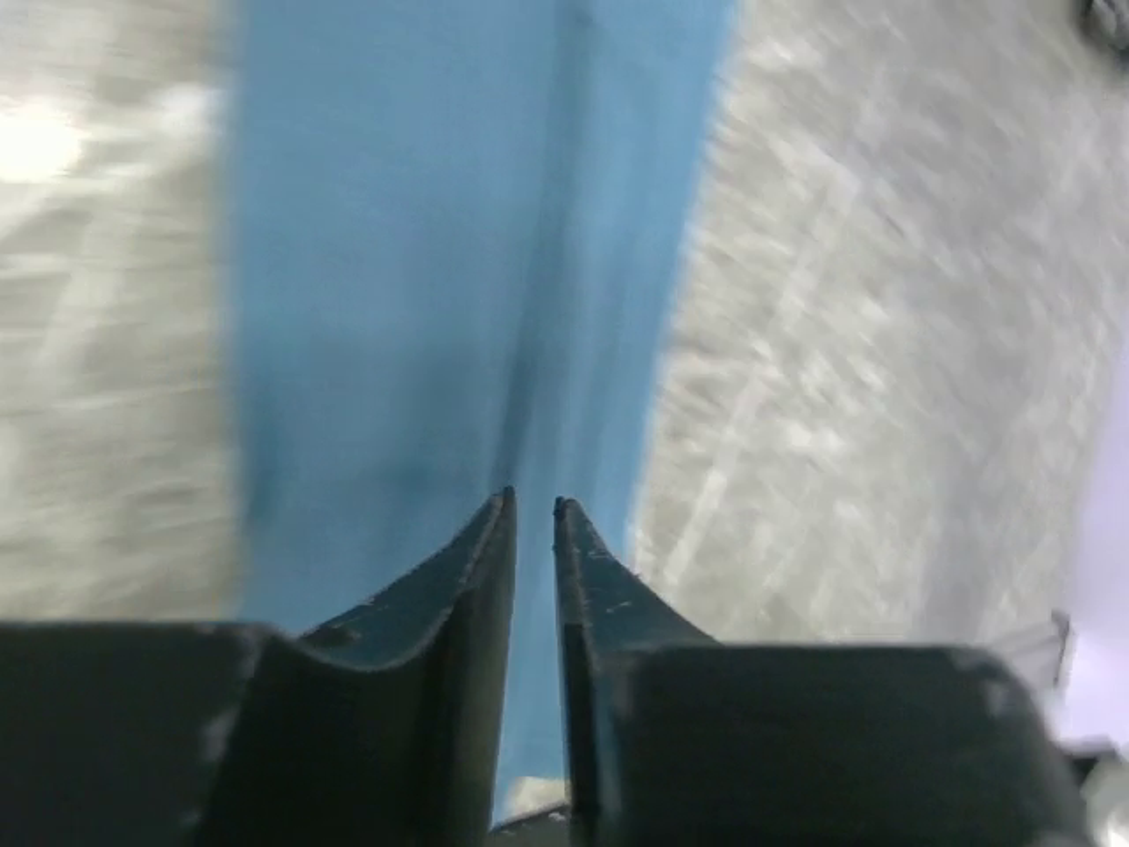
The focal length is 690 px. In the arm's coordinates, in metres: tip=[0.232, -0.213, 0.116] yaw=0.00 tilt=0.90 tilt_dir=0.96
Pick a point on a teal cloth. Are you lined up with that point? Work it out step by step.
Teal cloth: at (461, 177)
Going straight down, the gripper lands at: (369, 435)
Gap right in the picture: about 0.036 m
Gap up in the picture: about 0.085 m
Picture right, in the arm's axes = (cos(yaw), sin(yaw)) = (cos(0.00), sin(0.00)) = (1.000, 0.000)
Picture up, in the arm's axes = (-sin(yaw), cos(yaw)) = (0.000, 1.000)
Move = gap right * picture right + gap up * picture up = 0.036 * (1.000, 0.000) + 0.085 * (0.000, 1.000) = (0.036, 0.085) m
Goal = tip + move = (0.232, -0.213) + (0.036, 0.085) = (0.268, -0.128) m
Distance to move = sqrt(0.036^2 + 0.085^2) = 0.092 m
Lined up (within 0.02 m)? 0.092 >= 0.02, so no
